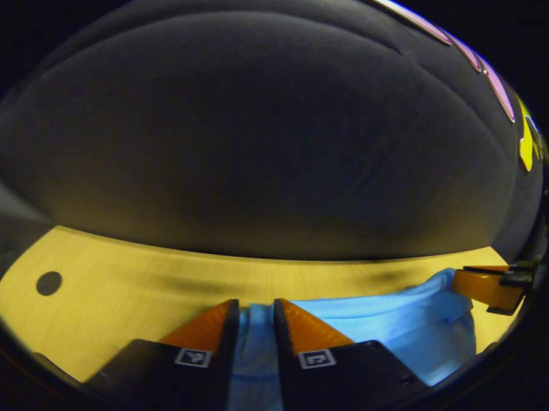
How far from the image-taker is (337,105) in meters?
0.103

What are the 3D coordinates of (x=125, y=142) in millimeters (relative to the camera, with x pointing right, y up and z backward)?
(-109, 55, -110)

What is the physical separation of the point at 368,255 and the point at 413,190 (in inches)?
5.14

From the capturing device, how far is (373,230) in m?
0.198

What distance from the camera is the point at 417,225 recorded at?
0.646 ft

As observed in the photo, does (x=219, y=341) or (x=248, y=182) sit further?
(x=248, y=182)

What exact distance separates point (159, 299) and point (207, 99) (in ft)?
0.685

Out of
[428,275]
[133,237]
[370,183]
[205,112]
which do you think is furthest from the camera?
[428,275]

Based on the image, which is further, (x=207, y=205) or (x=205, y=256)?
(x=205, y=256)

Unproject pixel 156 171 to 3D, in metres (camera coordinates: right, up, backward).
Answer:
(-0.091, 0.031, -0.133)

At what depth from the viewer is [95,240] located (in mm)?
215

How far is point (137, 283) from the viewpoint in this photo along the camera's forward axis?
17.1 cm

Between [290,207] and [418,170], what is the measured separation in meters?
0.121

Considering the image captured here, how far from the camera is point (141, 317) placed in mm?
131

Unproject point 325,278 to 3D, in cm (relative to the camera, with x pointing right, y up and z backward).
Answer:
(6.6, -10.3, -23.0)

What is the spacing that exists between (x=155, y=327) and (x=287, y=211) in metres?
0.178

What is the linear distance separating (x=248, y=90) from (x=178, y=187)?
3.93 inches

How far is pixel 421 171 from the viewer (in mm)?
135

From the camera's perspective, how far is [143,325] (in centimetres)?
12.2

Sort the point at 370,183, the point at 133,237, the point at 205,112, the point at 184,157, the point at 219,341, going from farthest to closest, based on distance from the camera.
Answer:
the point at 133,237 > the point at 370,183 > the point at 184,157 > the point at 205,112 > the point at 219,341

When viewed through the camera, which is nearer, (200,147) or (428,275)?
(200,147)

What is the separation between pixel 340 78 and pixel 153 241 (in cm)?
26.1

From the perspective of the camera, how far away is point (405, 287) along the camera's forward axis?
0.696 feet
